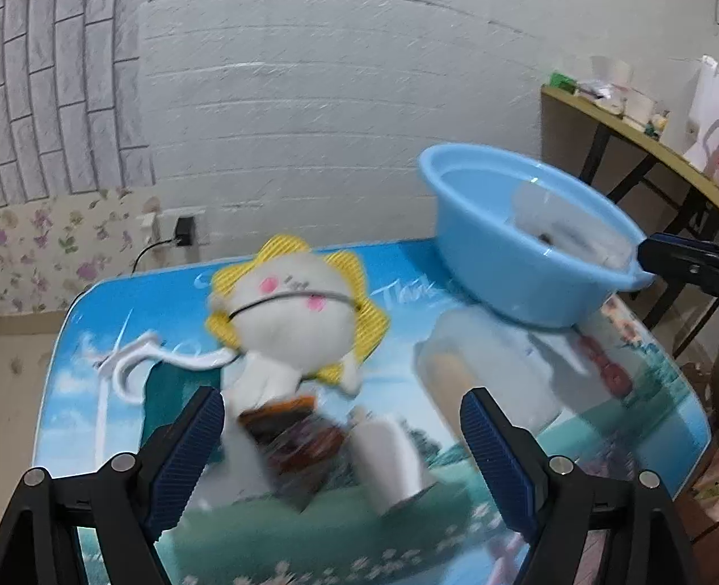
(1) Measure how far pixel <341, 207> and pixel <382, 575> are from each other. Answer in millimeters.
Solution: Around 747 millimeters, point to point.
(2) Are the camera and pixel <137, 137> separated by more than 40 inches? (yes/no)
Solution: no
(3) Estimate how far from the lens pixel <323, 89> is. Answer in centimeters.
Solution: It's about 59.7 centimeters away.
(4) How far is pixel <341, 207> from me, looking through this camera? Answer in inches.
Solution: It's 31.3 inches away.
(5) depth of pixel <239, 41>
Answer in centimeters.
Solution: The depth is 48.6 centimeters.
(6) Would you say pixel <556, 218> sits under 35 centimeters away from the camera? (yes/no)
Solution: yes
